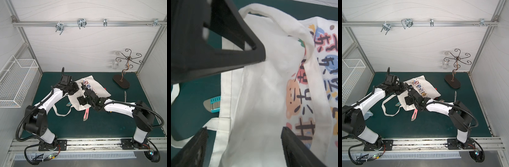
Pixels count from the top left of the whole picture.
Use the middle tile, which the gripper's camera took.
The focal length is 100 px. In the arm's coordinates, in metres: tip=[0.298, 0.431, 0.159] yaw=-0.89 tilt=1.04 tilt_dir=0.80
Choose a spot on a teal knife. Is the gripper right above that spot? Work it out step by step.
Teal knife: pixel (214, 104)
Where the gripper would land: (253, 140)
Gap right in the image ≈ -0.097 m
Gap up in the image ≈ 0.073 m
Image right, in the arm's axes = (cos(yaw), sin(yaw)) = (cos(-0.89), sin(-0.89)) = (0.629, -0.777)
Image up, in the arm's axes = (-sin(yaw), cos(yaw)) = (0.777, 0.629)
Move = gap right × image right + gap up × image up = -0.097 × (0.629, -0.777) + 0.073 × (0.777, 0.629) = (-0.004, 0.121) m
New position = tip + move = (0.298, 0.431) + (-0.004, 0.121) = (0.294, 0.552) m
Length of the move = √((-0.004)² + 0.121²) = 0.121 m
Lined up (within 0.02 m)? 0.121 ≥ 0.02, so no
